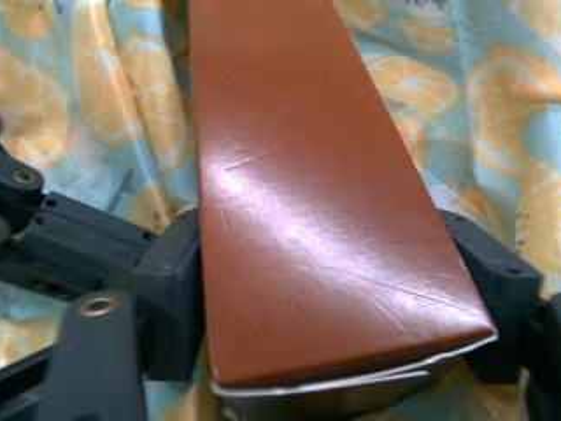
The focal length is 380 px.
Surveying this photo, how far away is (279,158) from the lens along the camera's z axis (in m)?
0.087

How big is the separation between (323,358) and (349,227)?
26 millimetres

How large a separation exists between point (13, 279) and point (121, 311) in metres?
0.057

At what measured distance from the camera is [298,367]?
2.49 inches

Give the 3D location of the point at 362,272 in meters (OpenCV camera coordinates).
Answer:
(0.015, 0.012, 0.072)

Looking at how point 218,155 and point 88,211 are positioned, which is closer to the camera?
point 218,155

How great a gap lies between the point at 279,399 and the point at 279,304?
16 mm

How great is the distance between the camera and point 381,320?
0.067 metres

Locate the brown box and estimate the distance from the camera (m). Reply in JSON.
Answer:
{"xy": [307, 195], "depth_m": 0.082}

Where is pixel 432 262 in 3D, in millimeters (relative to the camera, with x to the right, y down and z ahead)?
(29, 10, 73)

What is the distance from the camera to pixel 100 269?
0.103 metres

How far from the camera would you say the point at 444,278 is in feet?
0.232

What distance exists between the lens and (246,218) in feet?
0.257

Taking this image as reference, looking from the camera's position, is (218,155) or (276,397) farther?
(218,155)

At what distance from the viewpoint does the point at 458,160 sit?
14.7cm

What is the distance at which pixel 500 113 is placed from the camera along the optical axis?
0.383 feet

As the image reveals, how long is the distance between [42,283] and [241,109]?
0.229 feet

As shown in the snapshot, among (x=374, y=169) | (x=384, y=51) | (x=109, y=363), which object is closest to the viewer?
(x=109, y=363)
